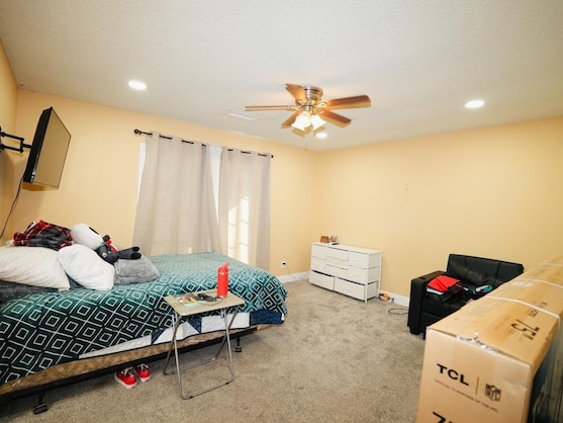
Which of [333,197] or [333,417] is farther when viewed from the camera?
[333,197]

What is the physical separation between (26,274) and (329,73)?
259cm

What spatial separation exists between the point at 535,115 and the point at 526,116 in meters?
0.07

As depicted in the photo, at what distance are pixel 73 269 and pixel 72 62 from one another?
5.44 ft

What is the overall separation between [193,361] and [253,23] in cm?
263

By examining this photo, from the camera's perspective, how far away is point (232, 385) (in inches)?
84.2

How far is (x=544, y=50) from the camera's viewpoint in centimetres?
182

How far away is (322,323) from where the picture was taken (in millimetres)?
3354

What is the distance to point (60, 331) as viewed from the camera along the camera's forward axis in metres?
1.75

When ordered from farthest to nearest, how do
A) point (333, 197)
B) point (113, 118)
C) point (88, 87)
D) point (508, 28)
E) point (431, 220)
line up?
point (333, 197) > point (431, 220) > point (113, 118) > point (88, 87) > point (508, 28)

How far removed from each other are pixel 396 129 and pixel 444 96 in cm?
110

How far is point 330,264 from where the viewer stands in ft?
15.1

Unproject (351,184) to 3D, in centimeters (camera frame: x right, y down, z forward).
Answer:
(122, -47, 491)

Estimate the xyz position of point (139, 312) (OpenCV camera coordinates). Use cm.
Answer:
(-104, 74, 203)

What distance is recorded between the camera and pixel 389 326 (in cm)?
337

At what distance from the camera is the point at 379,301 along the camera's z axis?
168 inches

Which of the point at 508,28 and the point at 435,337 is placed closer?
the point at 435,337

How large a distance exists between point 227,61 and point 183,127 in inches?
76.6

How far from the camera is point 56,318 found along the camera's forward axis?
1746 mm

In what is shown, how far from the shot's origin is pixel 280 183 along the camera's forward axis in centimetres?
493

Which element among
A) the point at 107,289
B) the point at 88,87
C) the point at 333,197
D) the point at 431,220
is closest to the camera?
the point at 107,289

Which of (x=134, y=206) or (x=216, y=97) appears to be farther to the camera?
(x=134, y=206)

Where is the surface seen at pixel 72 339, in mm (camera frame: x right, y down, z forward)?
(-1364, 833, 1792)
